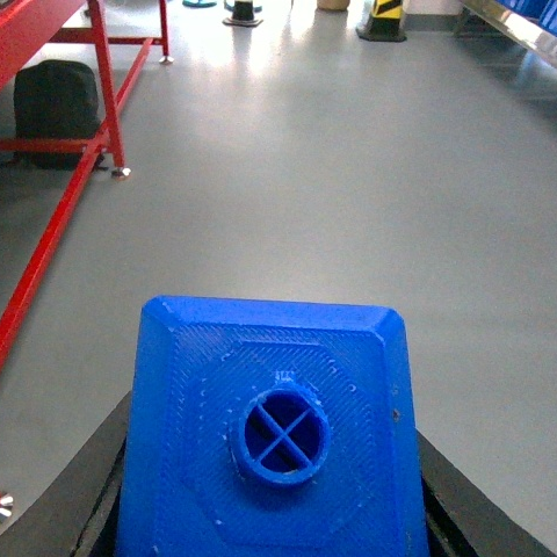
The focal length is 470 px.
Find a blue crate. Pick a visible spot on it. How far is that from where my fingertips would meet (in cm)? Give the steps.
Where the fingertips would meet: pixel (258, 395), depth ≈ 10.0 cm
Blue crate: pixel (273, 434), depth ≈ 6.5 cm
Ahead = object depth - fingertip depth = 6.5 - 10.0 = -3.5 cm
Right of the fingertips ≈ -0.1 cm
Down from the fingertips ≈ -0.2 cm
Straight-line distance = sqrt(ahead^2 + right^2 + down^2) = sqrt((-3.5)^2 + (-0.1)^2 + (-0.2)^2) = 3.5 cm
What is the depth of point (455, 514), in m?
0.066
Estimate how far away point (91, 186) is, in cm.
192.9
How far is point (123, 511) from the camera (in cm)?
6.7
